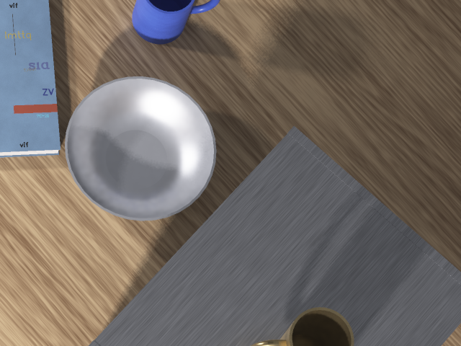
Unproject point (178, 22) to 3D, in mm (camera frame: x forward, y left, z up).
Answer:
(2656, 63, 185)

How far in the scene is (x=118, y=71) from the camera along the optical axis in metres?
2.69

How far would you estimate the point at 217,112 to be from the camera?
269.5cm

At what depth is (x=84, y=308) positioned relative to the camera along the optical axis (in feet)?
8.49

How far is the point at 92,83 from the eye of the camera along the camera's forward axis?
2.68m

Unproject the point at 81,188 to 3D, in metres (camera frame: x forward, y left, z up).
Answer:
(2.585, 0.179, -0.019)

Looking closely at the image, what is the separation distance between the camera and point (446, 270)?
2.38 metres

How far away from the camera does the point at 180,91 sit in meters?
2.65

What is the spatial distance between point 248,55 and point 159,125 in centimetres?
15.2

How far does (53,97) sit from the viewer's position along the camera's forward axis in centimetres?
264.4

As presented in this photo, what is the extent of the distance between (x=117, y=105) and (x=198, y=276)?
0.39m

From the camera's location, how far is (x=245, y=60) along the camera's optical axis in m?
2.72

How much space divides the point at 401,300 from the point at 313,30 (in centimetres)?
50.9

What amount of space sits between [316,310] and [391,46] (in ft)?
2.04

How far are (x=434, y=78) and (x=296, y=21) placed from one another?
0.19 m

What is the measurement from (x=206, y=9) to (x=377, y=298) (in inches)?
20.40

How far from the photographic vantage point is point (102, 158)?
2647 mm

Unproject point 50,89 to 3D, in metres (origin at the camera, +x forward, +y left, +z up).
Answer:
(2.647, 0.221, 0.103)
